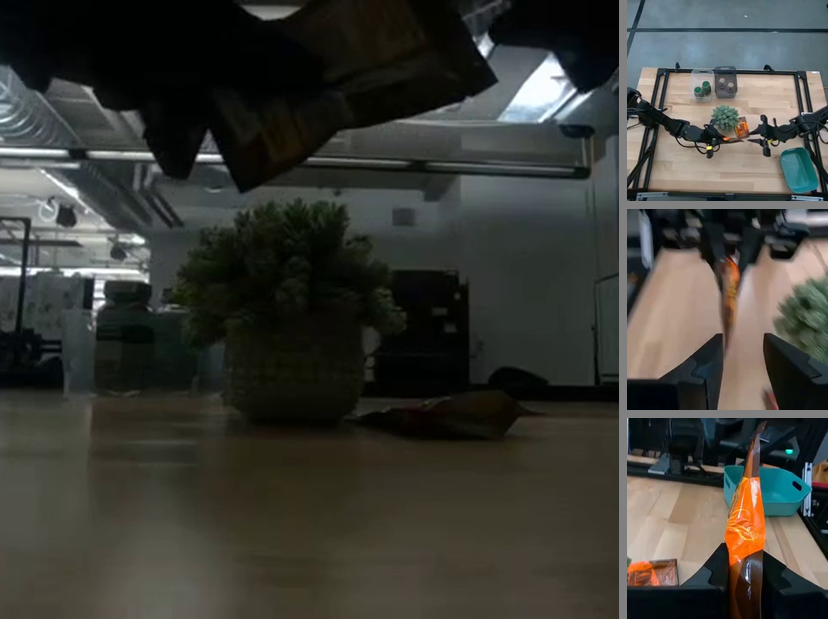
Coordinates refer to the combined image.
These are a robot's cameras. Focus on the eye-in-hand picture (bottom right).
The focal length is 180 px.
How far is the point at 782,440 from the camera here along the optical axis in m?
0.501

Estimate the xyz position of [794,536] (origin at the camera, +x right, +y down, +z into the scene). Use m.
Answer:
(0.149, 0.041, 0.414)

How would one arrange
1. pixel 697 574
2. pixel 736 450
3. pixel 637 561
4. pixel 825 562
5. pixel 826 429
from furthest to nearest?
pixel 736 450, pixel 826 429, pixel 825 562, pixel 637 561, pixel 697 574

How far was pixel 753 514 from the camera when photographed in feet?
0.269

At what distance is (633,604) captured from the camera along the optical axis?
3.4 centimetres

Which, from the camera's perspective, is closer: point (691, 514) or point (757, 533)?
point (757, 533)

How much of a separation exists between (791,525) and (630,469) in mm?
479

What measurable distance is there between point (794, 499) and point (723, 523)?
0.220 metres

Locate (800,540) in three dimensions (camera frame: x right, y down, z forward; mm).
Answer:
(159, 49, 406)

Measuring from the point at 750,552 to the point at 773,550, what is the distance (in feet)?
0.997

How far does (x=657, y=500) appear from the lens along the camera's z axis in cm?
43.9

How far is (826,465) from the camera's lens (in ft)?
3.797

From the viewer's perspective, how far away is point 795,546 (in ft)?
1.273

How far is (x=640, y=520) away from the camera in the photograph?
1.194 ft

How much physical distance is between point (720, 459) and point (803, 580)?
823 mm

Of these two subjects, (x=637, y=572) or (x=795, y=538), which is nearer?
(x=637, y=572)

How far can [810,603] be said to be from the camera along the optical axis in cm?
4.3

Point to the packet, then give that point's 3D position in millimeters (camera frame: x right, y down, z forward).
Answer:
(745, 529), at (8, 5, 81)
